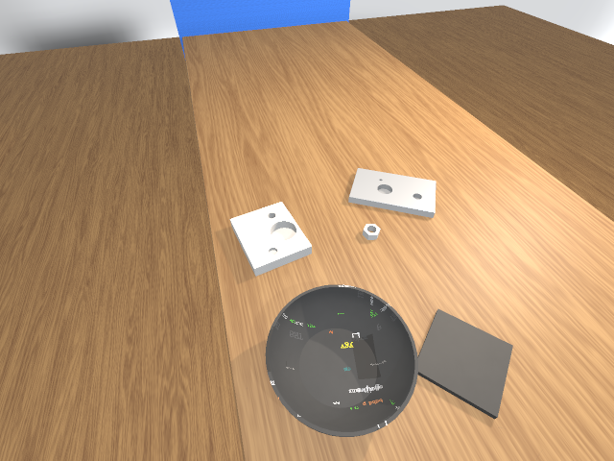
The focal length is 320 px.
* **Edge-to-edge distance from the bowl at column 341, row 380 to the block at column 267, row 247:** 9.5 cm
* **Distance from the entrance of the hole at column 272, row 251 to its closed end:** 0.6 cm
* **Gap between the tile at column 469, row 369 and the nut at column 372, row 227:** 15.1 cm
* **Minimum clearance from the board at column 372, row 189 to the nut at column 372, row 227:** 5.7 cm
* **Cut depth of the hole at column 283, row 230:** 1.7 cm
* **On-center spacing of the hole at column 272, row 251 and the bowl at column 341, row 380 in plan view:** 19.5 cm
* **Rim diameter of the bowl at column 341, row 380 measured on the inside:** 16.6 cm
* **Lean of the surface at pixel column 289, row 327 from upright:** 34°
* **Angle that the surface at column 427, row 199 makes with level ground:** 0°
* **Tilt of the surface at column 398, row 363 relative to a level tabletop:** 53°
